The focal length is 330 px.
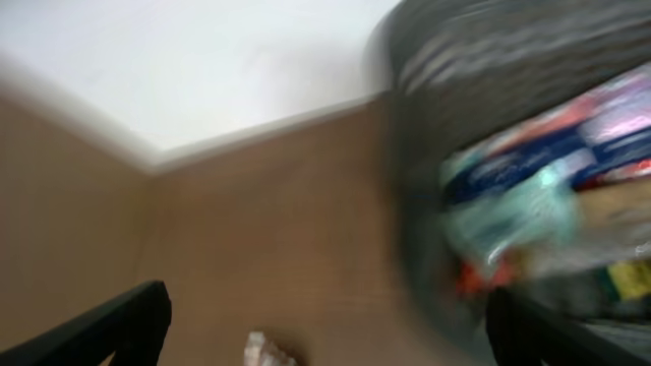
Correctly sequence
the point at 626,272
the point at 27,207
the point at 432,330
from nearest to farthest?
1. the point at 626,272
2. the point at 432,330
3. the point at 27,207

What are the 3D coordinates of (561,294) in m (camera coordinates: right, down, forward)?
(0.248, 0.118, 0.347)

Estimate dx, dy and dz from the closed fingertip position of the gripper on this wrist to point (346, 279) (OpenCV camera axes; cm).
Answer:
(2.8, 10.8, 39.5)

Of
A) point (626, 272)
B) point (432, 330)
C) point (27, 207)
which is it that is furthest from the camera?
point (27, 207)

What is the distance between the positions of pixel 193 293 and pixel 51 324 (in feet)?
0.657

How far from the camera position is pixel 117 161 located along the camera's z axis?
672 millimetres

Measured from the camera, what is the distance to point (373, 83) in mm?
564

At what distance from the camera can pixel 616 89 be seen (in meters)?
0.309

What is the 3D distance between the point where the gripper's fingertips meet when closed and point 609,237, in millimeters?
336

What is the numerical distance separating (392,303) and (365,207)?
0.149 metres

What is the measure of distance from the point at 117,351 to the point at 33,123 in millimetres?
663

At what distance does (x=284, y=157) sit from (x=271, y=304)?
0.265 m

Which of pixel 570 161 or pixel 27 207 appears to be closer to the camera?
pixel 570 161

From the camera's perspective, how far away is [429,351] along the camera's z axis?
1.356 ft

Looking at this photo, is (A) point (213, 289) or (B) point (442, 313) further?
(A) point (213, 289)

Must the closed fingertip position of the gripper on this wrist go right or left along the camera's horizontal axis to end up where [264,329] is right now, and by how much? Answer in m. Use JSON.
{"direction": "left", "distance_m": 0.095}

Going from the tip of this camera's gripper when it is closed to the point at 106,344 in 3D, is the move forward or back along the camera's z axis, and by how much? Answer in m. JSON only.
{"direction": "back", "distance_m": 0.026}

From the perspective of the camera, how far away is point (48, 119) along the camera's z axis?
1.863 ft

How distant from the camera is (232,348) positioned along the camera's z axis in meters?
0.508

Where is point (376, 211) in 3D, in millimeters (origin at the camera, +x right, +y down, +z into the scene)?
(76, 45, 517)

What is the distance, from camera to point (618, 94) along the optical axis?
304 mm

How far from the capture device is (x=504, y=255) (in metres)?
0.364

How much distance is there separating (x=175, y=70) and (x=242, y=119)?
14.7cm

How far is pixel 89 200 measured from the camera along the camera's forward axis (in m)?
0.598

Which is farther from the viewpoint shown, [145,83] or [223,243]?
[223,243]

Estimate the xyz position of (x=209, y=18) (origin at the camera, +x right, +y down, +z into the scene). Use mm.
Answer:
(-160, -221, 440)

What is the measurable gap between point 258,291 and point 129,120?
39.7 cm
